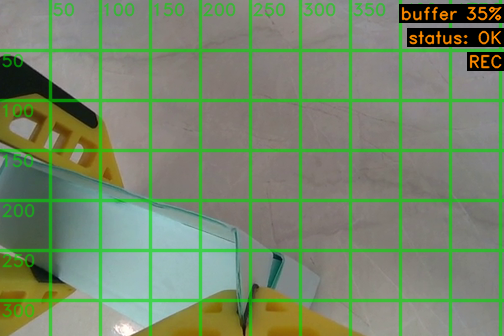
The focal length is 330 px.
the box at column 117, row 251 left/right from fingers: 4.8 cm left
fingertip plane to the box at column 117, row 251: 3.4 cm
